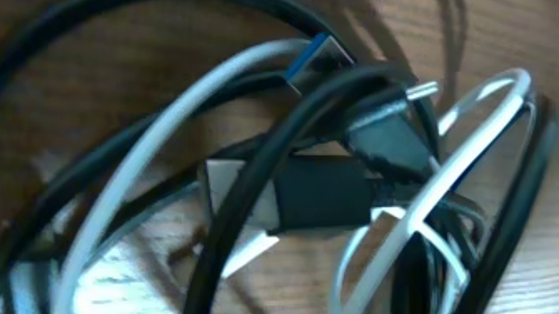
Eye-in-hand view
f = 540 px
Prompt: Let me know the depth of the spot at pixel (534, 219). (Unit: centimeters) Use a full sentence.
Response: The photo places the spot at pixel (534, 219) at a depth of 19.0 cm.

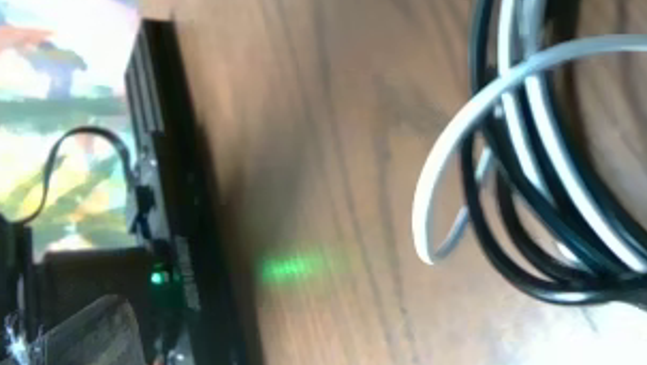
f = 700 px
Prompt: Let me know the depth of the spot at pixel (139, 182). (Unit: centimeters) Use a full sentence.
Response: The photo places the spot at pixel (139, 182) at a depth of 43.7 cm.

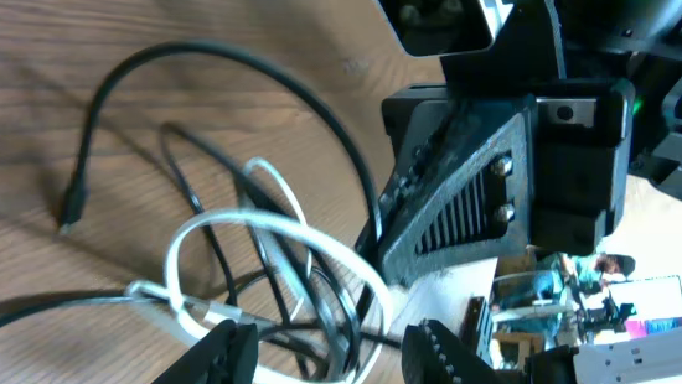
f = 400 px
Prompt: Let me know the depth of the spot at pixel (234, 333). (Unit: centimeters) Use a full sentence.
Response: The photo places the spot at pixel (234, 333) at a depth of 8.9 cm.

